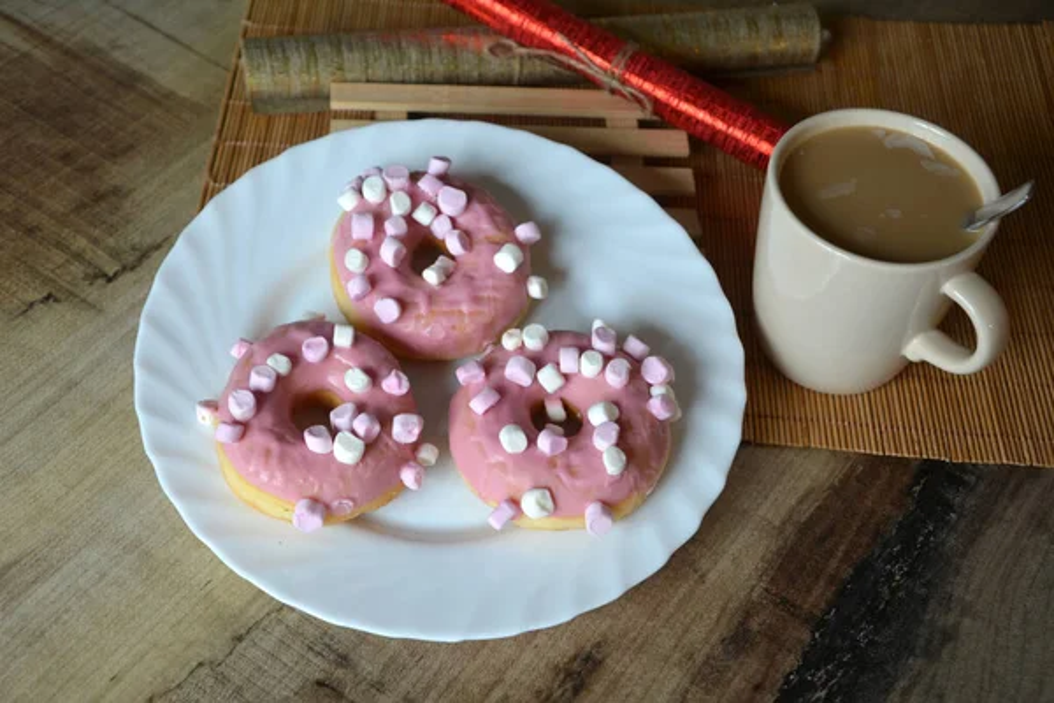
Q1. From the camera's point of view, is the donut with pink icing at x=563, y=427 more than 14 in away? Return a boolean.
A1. True

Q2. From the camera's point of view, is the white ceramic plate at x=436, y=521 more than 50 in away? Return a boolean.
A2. False

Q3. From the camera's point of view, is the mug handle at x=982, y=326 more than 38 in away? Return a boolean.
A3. False

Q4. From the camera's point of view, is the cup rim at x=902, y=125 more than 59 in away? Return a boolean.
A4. False

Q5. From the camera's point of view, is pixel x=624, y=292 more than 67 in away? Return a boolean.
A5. False

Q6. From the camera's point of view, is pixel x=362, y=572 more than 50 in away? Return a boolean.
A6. False

